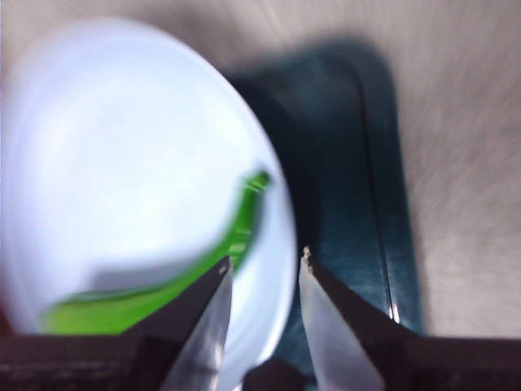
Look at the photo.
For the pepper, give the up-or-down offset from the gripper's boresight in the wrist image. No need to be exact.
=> Down by 2 inches.
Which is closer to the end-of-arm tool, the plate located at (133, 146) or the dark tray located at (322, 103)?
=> The dark tray.
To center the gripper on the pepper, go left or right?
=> Left.
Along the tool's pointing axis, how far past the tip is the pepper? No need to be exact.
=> Approx. 2 inches.
